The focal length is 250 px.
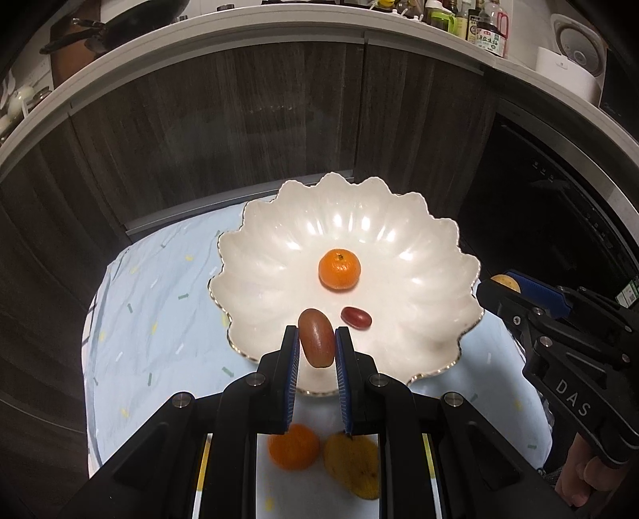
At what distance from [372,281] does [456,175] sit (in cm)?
60.0

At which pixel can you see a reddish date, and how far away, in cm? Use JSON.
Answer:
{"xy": [317, 337], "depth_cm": 11.3}

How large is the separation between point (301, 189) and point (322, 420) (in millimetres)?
276

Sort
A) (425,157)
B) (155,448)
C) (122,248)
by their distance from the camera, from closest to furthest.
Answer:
(155,448) < (122,248) < (425,157)

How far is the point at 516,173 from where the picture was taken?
1.463 feet

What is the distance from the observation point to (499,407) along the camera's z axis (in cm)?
18.5

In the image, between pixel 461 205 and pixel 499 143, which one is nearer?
pixel 499 143

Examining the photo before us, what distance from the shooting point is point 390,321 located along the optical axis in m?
0.258

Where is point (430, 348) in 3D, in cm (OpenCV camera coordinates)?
(11.1, 7.5, 21.3)

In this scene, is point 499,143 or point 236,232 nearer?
point 236,232

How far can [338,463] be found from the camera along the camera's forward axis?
0.497ft

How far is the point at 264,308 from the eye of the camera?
0.259 meters

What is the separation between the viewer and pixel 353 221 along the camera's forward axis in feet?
1.084

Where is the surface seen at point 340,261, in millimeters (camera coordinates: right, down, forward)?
(26, -11, 263)

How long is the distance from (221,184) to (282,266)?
0.301 m

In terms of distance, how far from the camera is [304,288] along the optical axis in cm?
28.6

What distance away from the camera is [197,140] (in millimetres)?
382

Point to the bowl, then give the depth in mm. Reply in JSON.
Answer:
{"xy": [419, 239], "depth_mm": 297}
